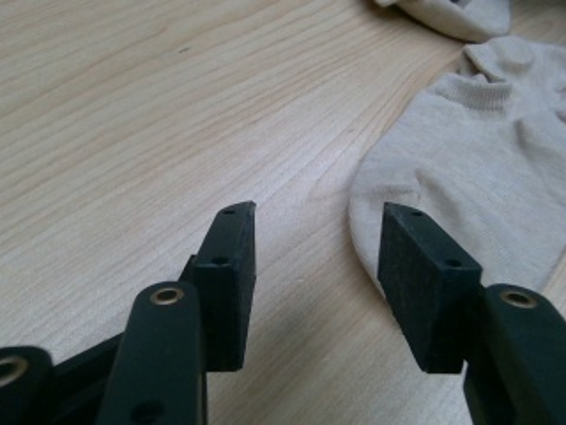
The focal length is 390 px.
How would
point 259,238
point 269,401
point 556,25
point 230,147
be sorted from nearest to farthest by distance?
point 269,401 < point 259,238 < point 230,147 < point 556,25

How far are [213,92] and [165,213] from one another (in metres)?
0.07

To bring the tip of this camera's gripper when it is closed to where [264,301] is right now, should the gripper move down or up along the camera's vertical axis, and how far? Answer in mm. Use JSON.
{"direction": "down", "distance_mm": 23}

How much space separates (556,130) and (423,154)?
0.203 ft

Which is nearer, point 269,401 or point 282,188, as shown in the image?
point 269,401

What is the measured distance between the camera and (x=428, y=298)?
0.07m

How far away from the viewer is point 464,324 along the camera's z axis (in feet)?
0.24

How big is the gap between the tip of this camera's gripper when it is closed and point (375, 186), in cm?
4.9

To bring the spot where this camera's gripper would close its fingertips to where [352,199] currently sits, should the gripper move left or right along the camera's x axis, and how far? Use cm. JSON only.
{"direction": "right", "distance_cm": 1.8}

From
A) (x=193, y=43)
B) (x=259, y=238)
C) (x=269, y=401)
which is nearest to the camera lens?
(x=269, y=401)

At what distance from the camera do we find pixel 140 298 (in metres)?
0.07

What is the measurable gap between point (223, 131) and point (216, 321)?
112 mm

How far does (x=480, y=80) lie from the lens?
7.06 inches

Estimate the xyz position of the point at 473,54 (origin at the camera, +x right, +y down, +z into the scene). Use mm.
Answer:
(94, -78, 189)

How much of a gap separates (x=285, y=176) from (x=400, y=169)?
0.154 feet

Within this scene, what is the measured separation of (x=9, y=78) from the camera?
7.02 inches

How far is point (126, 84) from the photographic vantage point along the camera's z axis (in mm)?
182

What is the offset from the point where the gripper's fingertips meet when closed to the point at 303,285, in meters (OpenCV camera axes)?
(-0.002, 0.018, 0.023)

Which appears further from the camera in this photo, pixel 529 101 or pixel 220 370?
pixel 529 101

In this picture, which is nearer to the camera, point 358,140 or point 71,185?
point 71,185

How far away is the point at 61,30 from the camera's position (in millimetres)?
198

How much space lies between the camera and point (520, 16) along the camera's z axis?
0.23 m

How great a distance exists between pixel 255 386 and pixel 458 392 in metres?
0.07

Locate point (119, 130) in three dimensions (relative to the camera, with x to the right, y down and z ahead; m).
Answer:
(-0.072, -0.036, 0.167)

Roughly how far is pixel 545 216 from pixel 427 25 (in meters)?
0.13

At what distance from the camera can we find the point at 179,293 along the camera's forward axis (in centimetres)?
7.0

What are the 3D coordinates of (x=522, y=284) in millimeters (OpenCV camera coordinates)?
(85, 25, 135)
